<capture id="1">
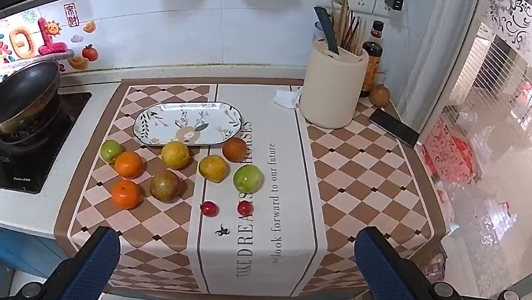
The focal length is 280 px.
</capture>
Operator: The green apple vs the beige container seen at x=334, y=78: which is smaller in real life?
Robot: The green apple
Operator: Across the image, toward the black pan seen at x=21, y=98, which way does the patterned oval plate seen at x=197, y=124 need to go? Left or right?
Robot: Left
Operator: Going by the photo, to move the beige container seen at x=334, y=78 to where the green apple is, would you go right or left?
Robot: Left
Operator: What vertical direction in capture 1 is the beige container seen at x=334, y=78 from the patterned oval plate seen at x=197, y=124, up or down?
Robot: Up
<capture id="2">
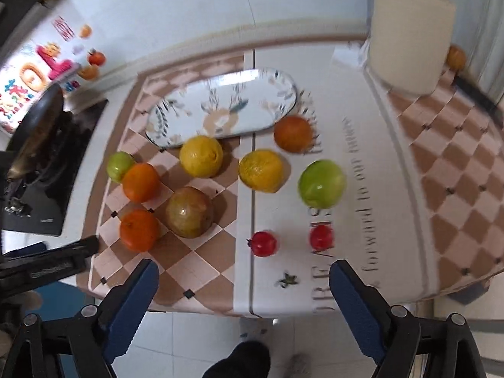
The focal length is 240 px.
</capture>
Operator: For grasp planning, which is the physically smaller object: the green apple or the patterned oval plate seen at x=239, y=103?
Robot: The green apple
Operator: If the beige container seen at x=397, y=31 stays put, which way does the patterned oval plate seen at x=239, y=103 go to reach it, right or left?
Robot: Right
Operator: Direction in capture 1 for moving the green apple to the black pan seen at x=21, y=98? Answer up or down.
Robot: Up
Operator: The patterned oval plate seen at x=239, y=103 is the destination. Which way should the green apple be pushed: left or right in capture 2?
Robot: Left
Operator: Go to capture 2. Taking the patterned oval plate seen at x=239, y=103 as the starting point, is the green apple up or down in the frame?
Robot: Down
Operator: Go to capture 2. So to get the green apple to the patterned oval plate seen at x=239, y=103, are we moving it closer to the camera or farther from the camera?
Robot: Farther
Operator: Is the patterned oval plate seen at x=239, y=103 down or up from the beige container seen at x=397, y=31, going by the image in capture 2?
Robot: Down
